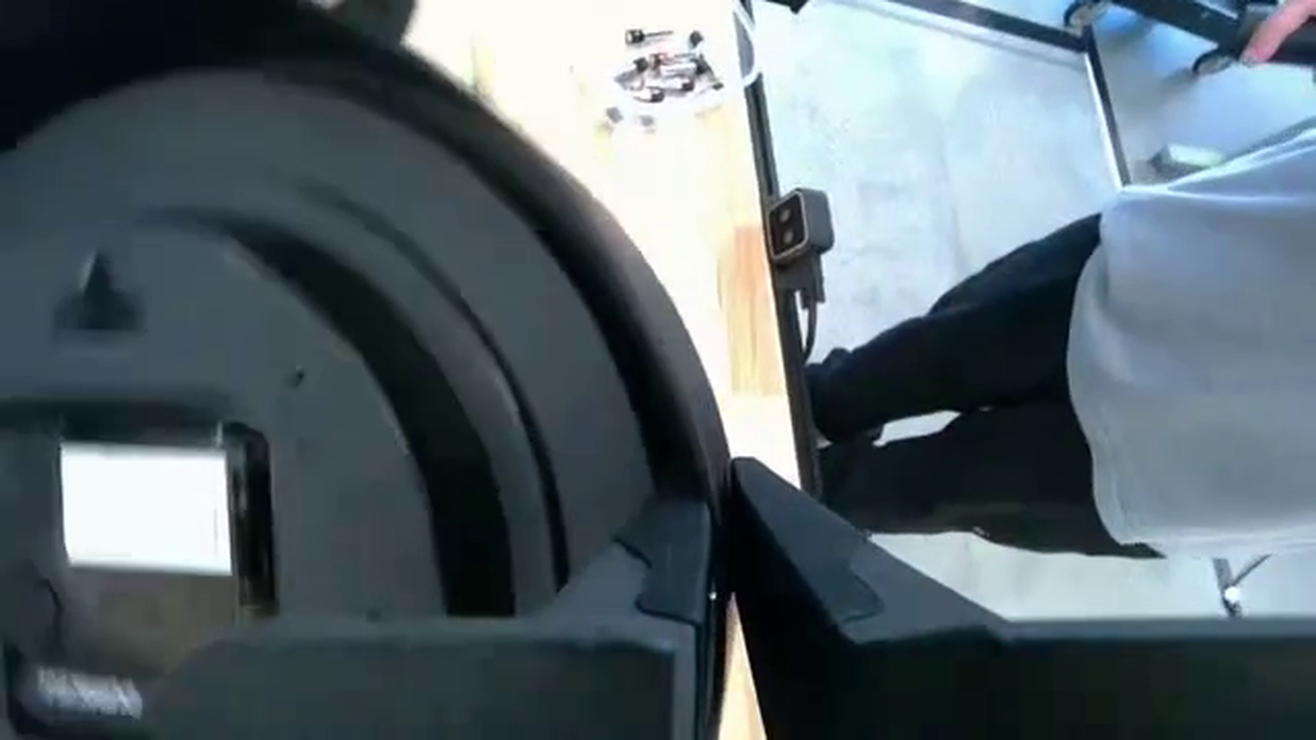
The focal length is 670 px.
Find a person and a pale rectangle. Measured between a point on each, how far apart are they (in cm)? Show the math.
Person: at (1173, 309), depth ≈ 63.5 cm
Pale rectangle: at (144, 510), depth ≈ 11.3 cm
Difference in the image plane ≈ 58.7 cm
Depth difference = 63.5 - 11.3 = 52.2 cm
Distance = sqrt(difference in the image plane^2 + depth difference^2) = sqrt(58.7^2 + 52.2^2) = 78.6 cm
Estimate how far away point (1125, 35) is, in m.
2.295
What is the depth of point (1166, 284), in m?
0.635
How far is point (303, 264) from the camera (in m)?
0.110
